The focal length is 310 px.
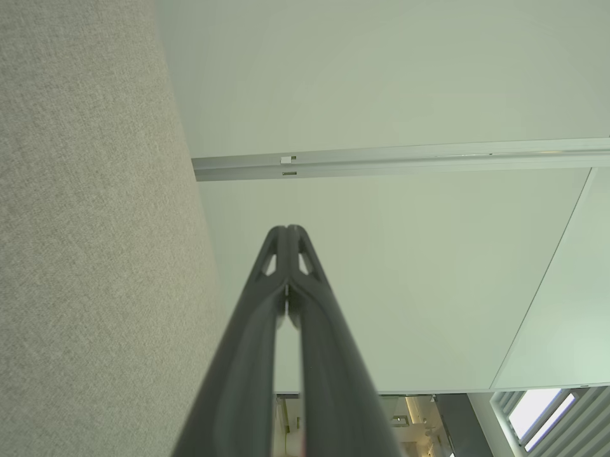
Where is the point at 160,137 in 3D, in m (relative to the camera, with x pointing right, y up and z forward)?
(-0.145, 0.092, 0.295)

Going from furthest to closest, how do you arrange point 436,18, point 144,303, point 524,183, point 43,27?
point 524,183 > point 436,18 > point 144,303 > point 43,27

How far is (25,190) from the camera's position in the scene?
0.145 meters

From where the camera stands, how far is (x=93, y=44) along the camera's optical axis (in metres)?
0.194

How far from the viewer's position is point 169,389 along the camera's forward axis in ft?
0.997

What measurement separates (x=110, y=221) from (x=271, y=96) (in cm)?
49.9

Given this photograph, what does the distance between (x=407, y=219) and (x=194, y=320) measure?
23.01 inches

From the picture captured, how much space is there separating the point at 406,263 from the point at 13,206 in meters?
0.838

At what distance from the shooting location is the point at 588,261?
88.4 centimetres

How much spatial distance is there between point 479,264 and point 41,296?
94.0cm

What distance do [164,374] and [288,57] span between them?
57.5 cm

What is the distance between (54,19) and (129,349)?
23.5 cm

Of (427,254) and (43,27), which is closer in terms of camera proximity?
(43,27)

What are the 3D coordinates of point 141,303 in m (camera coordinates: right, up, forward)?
(-0.140, -0.065, 0.253)

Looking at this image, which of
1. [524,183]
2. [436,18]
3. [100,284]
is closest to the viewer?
[100,284]

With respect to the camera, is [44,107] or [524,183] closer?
[44,107]

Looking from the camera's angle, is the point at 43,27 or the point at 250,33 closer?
the point at 43,27

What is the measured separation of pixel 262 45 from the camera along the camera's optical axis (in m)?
0.579

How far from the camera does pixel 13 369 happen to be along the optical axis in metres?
0.140

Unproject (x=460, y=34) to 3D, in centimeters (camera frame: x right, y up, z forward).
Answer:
(29.1, 36.3, 57.7)

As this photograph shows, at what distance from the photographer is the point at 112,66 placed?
216mm

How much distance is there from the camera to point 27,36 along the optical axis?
14.2 cm

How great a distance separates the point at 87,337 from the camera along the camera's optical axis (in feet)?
0.626
